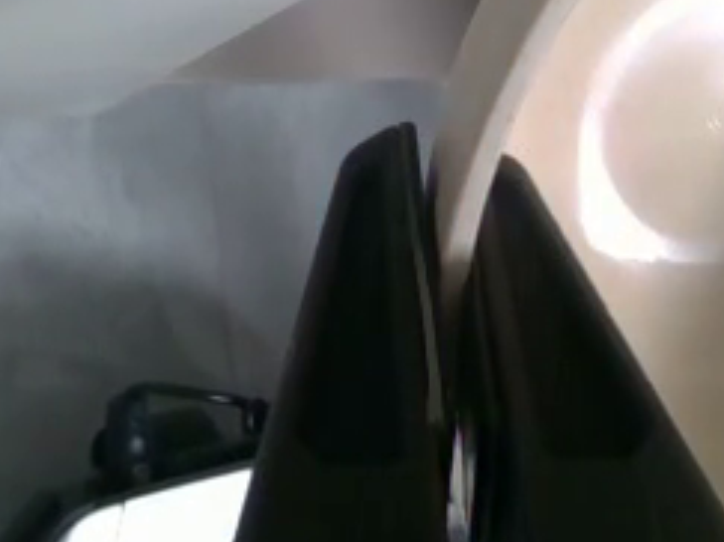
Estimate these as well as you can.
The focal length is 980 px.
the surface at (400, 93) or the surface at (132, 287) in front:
surface at (132, 287)
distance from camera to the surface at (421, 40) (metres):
0.756
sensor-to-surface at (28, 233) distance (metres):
0.727
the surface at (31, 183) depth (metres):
0.726
